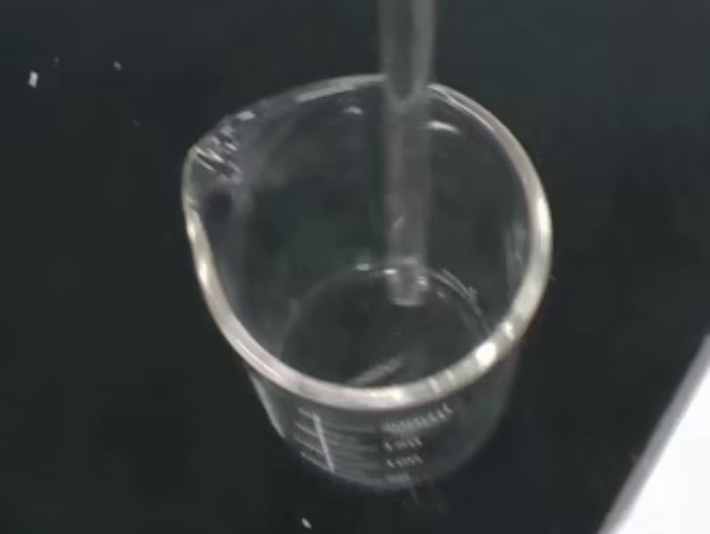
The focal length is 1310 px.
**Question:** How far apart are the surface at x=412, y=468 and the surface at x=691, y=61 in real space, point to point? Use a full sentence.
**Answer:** The surface at x=412, y=468 and the surface at x=691, y=61 are 144 millimetres apart.

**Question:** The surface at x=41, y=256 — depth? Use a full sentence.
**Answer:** From the lens, the surface at x=41, y=256 is about 354 millimetres away.

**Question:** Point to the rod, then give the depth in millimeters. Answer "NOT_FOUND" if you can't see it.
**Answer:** x=406, y=91, 257 millimetres

